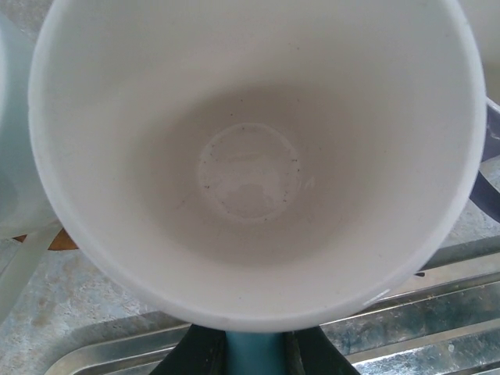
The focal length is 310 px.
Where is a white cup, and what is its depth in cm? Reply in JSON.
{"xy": [259, 162], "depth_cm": 14.9}
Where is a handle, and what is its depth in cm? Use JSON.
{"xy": [16, 275], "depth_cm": 17.5}
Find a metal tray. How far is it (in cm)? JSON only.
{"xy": [436, 326], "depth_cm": 18.3}
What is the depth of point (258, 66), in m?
0.108
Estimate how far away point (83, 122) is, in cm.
7.1
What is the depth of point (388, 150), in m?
0.078
